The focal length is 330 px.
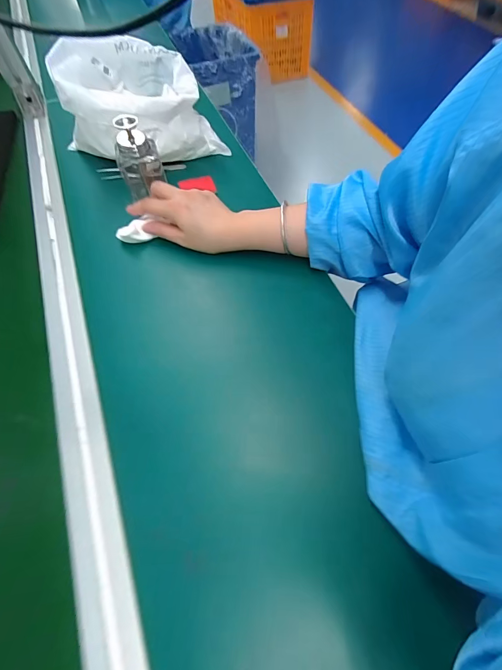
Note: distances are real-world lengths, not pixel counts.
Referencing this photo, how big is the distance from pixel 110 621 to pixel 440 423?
28.4 centimetres

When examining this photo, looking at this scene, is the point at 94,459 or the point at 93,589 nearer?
the point at 93,589

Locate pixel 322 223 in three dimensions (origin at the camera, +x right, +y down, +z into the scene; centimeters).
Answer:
(8.8, -13.2, 38.3)

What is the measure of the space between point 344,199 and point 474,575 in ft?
1.207

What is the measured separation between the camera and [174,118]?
51.2 centimetres

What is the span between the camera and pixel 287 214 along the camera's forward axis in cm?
42.1

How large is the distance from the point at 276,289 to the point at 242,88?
1.134 m

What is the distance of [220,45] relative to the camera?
1.326 m

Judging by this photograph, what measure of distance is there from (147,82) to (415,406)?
2.058 ft

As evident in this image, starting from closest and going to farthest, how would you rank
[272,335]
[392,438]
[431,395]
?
1. [431,395]
2. [392,438]
3. [272,335]

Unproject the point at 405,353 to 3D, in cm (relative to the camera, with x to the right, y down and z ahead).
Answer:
(12.5, 1.4, 25.2)

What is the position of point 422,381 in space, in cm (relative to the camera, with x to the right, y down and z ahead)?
(13.0, 3.5, 23.5)

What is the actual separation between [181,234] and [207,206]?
1.91 inches

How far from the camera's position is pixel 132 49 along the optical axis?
1.674 feet

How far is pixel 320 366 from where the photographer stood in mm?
481

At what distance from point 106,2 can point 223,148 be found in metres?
0.884

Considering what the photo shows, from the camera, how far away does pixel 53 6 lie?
1253mm

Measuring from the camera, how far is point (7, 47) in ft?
1.921

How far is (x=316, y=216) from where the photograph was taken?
15.16 inches

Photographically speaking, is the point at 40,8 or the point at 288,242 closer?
the point at 288,242

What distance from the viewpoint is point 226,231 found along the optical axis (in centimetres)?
42.7

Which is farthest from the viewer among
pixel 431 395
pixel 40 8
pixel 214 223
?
pixel 40 8

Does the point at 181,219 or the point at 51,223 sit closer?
the point at 181,219
